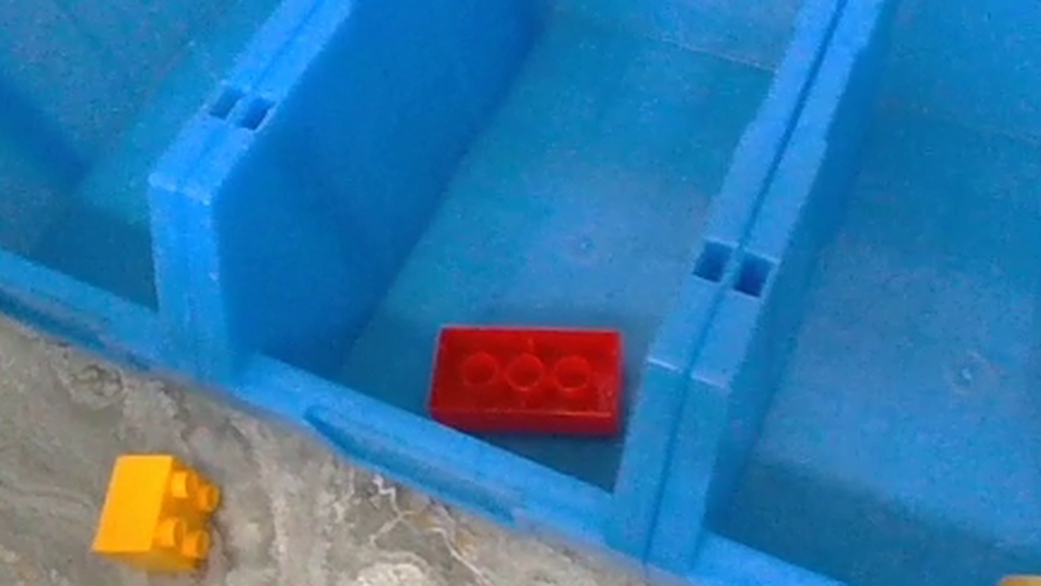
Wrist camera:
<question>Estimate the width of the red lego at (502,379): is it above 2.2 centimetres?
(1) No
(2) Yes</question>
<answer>2</answer>
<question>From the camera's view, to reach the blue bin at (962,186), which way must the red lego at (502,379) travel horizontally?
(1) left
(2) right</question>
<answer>2</answer>
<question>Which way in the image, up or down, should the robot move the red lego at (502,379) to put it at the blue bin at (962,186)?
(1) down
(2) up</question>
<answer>2</answer>
